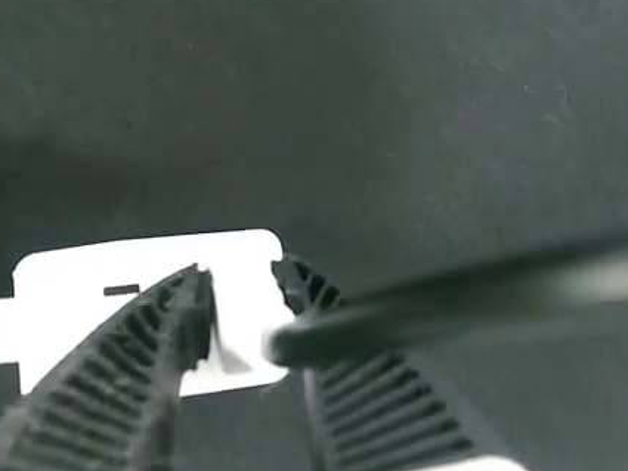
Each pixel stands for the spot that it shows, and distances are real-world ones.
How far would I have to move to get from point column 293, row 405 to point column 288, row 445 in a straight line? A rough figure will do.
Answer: 1cm
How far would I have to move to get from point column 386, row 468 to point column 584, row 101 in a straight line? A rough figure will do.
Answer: 12cm
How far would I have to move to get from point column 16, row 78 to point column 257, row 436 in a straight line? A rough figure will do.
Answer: 9cm
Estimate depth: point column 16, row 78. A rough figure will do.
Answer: 13cm
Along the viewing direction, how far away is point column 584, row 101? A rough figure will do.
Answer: 17cm
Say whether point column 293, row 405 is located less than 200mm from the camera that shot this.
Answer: yes
